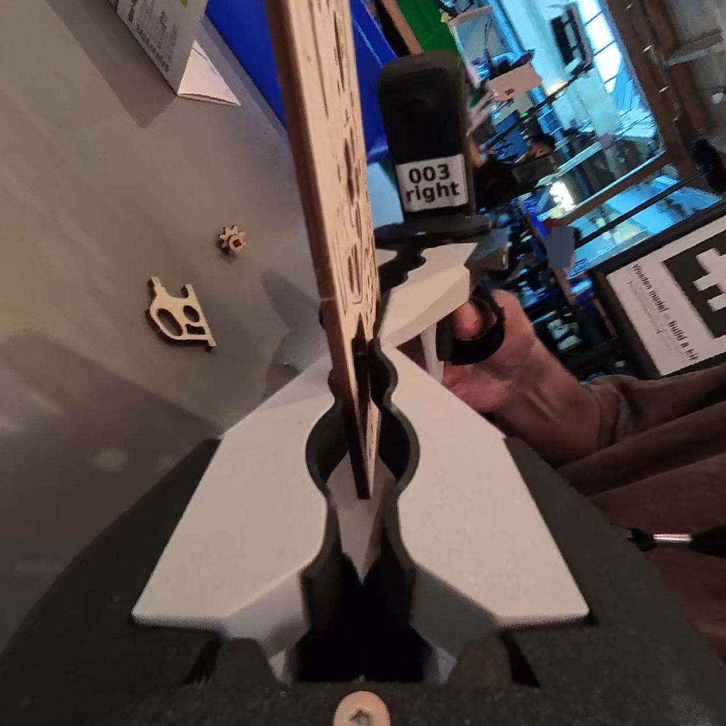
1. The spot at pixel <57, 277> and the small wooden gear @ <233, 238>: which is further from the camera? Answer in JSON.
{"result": "small wooden gear @ <233, 238>"}
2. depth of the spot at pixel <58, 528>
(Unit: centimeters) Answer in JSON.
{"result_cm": 13.1}
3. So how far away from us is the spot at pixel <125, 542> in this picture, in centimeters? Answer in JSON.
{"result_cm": 7.2}
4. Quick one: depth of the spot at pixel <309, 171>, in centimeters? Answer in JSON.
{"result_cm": 8.8}
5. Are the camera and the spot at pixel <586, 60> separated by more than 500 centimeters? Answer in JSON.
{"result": false}
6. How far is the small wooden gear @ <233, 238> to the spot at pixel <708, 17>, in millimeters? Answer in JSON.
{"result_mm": 6656}
